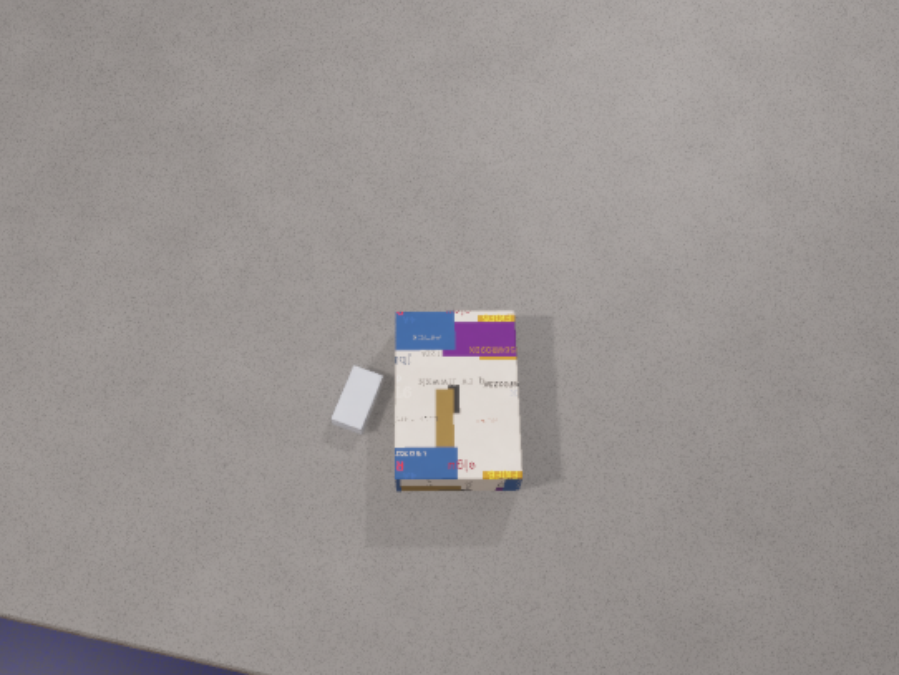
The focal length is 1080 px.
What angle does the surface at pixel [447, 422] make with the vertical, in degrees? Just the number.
90

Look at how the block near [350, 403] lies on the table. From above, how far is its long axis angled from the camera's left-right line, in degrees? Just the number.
70

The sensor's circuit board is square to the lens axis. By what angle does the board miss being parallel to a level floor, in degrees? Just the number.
22

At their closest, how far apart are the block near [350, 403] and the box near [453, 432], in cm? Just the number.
1.1

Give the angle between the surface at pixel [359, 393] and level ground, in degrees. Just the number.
0

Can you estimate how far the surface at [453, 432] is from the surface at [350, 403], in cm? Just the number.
9.2

